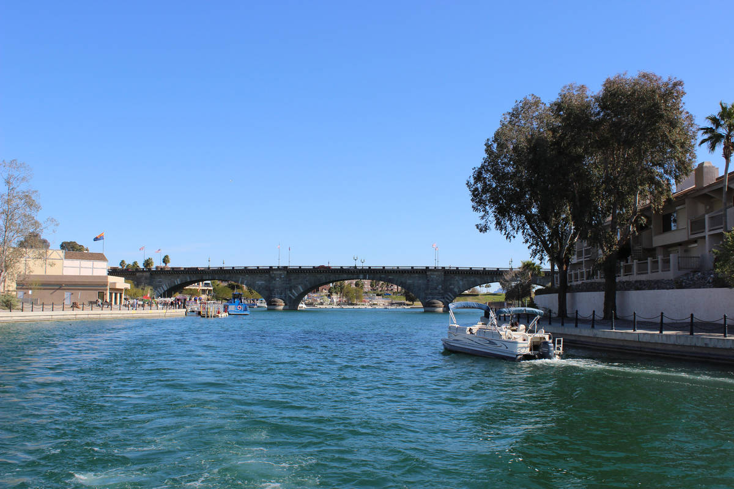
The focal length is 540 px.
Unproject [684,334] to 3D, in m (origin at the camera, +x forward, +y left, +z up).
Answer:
(26.38, -15.51, -4.40)

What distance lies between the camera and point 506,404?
1788cm

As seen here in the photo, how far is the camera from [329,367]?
88.6 feet

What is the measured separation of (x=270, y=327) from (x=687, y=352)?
41.6 metres

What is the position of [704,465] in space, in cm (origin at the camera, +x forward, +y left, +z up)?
(1148, -718, -470)

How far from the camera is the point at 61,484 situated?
1019 cm

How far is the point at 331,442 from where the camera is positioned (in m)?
13.2

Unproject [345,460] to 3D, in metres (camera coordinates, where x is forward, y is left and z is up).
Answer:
(11.82, 0.46, -4.73)

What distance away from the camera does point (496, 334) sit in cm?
2952

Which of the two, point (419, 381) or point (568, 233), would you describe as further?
point (568, 233)

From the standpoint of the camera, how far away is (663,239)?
44781 millimetres

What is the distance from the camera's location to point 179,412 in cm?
1611

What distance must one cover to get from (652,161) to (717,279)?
8267mm

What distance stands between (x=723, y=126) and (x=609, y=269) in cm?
1280

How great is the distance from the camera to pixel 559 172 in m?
38.1

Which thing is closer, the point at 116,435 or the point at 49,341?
the point at 116,435

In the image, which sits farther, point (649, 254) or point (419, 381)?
point (649, 254)

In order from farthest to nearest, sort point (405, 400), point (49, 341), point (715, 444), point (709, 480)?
point (49, 341), point (405, 400), point (715, 444), point (709, 480)

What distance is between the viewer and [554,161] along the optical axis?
124 ft

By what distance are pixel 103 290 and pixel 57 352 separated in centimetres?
5436

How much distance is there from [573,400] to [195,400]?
12.8 meters

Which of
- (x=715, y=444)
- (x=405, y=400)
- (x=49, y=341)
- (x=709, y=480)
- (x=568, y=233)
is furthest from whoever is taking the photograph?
(x=568, y=233)

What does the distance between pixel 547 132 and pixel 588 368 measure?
21.8 meters
